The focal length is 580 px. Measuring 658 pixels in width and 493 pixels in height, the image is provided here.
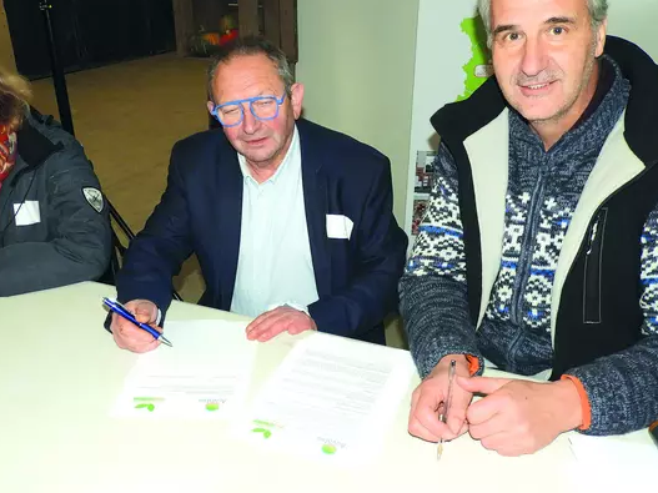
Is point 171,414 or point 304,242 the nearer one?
point 171,414

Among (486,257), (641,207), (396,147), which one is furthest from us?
(396,147)

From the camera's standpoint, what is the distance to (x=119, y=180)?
4829mm

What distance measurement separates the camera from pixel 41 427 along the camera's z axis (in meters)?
1.06

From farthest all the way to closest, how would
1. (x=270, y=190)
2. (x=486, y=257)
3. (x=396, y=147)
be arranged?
1. (x=396, y=147)
2. (x=270, y=190)
3. (x=486, y=257)

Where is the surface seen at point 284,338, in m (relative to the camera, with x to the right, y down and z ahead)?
(-0.10, 0.21, 1.32)

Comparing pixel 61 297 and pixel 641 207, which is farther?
pixel 61 297

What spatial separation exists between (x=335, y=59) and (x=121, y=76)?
703cm

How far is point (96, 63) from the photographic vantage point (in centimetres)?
973

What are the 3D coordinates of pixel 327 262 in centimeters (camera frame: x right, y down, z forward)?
(-1, 5, 180)

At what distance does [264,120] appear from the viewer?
1.66 m

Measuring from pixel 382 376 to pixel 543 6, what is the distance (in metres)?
0.81

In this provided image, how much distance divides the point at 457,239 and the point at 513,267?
0.50ft

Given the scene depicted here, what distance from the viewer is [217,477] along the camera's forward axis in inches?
37.2

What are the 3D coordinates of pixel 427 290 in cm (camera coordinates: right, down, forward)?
(24, 11, 141)

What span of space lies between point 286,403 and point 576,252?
69 cm

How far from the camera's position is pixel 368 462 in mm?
971

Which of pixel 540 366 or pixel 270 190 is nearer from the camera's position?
pixel 540 366

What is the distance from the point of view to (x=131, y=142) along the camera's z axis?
5804 millimetres

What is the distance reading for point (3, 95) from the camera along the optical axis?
1.84 meters

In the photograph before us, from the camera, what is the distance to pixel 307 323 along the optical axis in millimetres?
1368

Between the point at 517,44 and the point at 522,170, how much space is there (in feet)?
0.97

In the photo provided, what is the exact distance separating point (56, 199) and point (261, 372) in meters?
0.99
